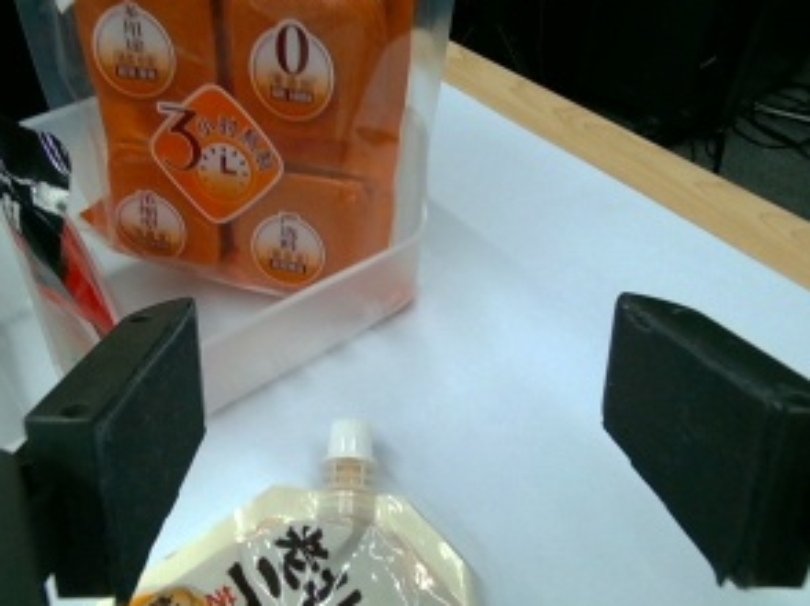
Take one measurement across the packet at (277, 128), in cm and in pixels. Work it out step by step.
Actual size ~ 15.3 cm
Endpoints: (92, 128), (425, 128)
Size in the image = 425 - 92 = 333 px
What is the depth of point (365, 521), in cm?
21.5
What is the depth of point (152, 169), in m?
0.27
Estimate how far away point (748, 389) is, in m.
0.07
